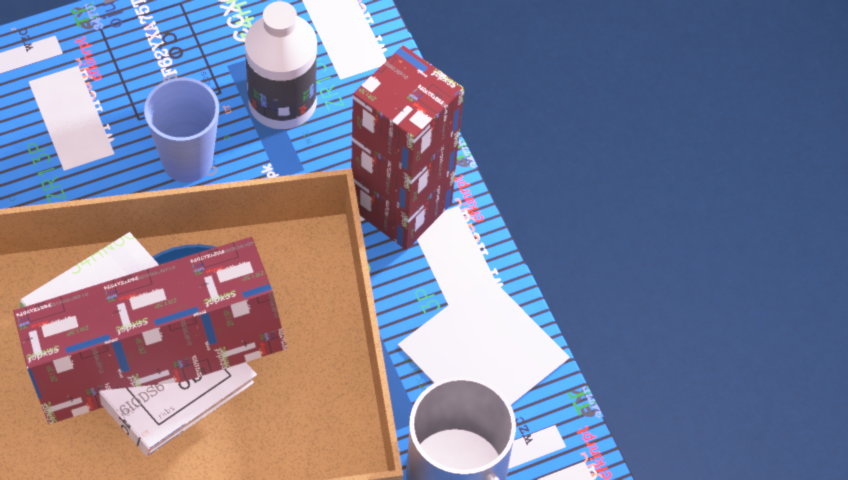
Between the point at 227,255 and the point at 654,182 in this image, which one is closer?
the point at 227,255

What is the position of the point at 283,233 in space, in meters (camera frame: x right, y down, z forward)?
(-0.129, -0.006, 1.956)

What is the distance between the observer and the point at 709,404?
2.919 m

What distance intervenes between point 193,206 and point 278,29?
17.6 centimetres

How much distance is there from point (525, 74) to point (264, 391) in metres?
1.379

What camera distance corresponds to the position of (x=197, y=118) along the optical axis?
6.463 ft

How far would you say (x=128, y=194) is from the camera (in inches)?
74.29

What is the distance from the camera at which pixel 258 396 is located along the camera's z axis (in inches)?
73.84

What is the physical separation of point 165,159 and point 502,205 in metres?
1.165

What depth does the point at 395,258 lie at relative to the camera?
1952 millimetres

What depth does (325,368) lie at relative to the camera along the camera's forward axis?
1.891 metres

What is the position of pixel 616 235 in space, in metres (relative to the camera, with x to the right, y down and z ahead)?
(0.275, -0.006, 3.043)

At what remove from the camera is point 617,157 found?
10.193ft

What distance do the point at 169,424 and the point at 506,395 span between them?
0.990ft

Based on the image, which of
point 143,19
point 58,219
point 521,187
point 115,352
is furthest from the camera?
point 521,187

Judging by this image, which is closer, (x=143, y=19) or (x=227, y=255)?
(x=227, y=255)

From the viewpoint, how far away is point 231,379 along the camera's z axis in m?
1.835
